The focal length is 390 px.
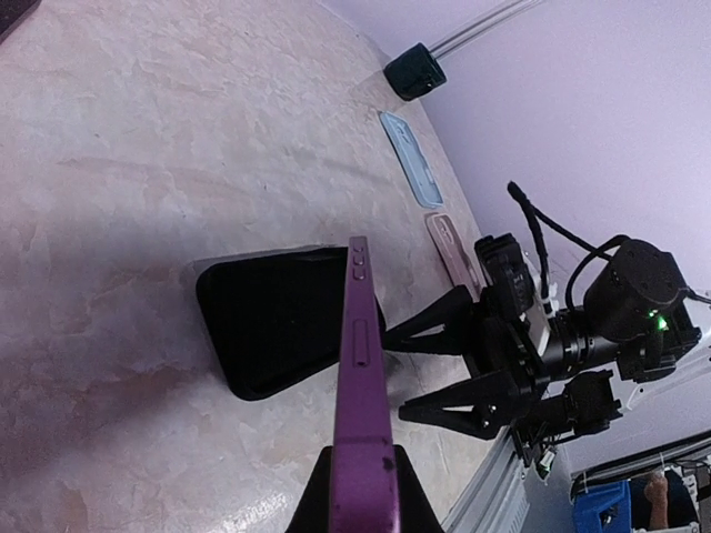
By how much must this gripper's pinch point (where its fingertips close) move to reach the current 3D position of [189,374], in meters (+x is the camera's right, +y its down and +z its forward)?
(-0.081, 0.001, 0.078)

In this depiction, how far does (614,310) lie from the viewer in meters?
0.243

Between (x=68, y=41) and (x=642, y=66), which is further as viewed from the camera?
(x=642, y=66)

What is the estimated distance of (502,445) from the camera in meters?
0.439

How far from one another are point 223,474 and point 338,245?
0.658 feet

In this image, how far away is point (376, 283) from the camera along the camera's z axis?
1.123 feet

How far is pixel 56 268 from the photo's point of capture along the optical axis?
0.135 metres

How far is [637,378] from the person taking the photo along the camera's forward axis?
271mm

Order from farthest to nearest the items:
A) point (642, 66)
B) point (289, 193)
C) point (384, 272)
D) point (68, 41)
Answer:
point (642, 66), point (384, 272), point (289, 193), point (68, 41)

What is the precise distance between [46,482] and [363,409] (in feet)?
0.431

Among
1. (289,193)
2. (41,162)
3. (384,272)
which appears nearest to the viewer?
(41,162)

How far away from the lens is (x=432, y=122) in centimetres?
84.9

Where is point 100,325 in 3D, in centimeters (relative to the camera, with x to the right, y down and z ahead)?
(-11.1, 2.6, 14.5)

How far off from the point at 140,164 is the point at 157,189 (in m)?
0.018

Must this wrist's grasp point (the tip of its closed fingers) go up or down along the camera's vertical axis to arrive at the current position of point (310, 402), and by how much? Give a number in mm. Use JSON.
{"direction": "down", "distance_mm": 31}

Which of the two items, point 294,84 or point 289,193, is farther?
point 294,84

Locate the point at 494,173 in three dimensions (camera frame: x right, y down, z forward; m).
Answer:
(0.290, -0.196, 0.774)

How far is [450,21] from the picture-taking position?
737 mm

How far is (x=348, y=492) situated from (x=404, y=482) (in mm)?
19

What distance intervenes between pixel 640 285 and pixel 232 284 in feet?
0.870

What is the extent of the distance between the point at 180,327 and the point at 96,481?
0.086 m

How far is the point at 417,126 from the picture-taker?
0.673m

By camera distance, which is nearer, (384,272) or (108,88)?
(108,88)

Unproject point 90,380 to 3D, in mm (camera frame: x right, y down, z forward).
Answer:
(-110, 47, 132)

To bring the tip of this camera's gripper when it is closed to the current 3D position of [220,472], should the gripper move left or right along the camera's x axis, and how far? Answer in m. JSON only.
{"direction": "left", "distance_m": 0.066}

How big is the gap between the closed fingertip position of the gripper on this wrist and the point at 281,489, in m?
0.119

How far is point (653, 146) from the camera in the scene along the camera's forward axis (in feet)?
1.917
